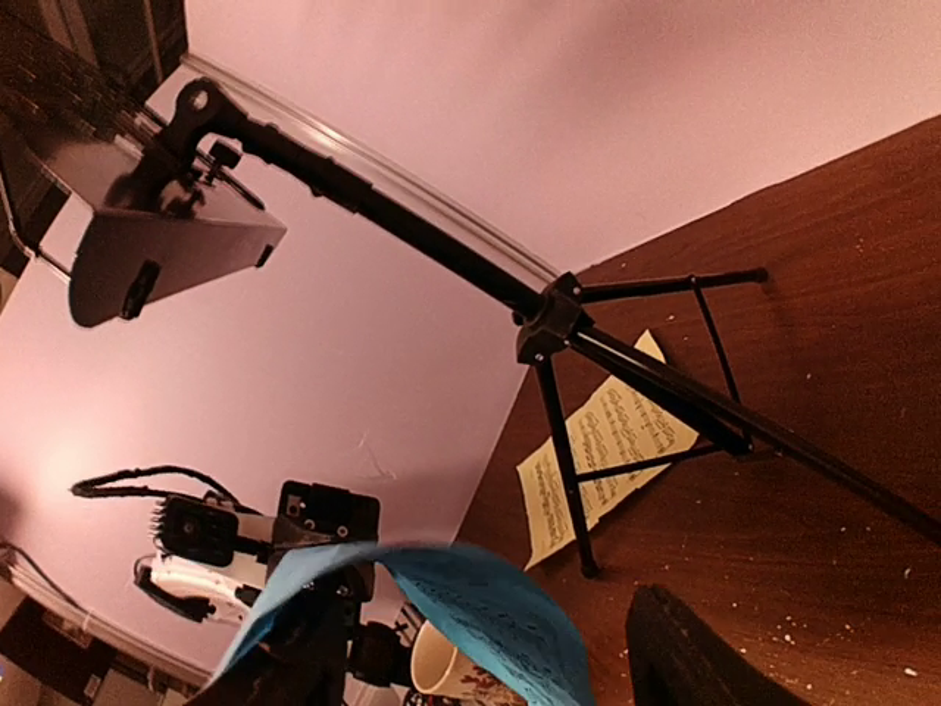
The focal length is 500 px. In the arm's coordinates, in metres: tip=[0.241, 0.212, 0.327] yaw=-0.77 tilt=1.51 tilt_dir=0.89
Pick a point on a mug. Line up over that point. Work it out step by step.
Mug: pixel (449, 675)
Spot straight below the gripper: (904, 685)
Error right in the image ≈ -0.320 m
Error up in the image ≈ 0.142 m
Image right, in the arm's axes = (cos(yaw), sin(yaw)) = (cos(-0.77), sin(-0.77)) = (0.718, -0.696)
Image up, in the arm's axes = (-sin(yaw), cos(yaw)) = (0.696, 0.718)
Move = error right × image right + error up × image up = -0.320 × (0.718, -0.696) + 0.142 × (0.696, 0.718) = (-0.131, 0.325) m
New position = tip + move = (0.241, 0.212) + (-0.131, 0.325) = (0.110, 0.537) m
Distance to move = √((-0.131)² + 0.325²) = 0.350 m
Lined up before moving (within 0.02 m)? 0.350 ≥ 0.02, so no
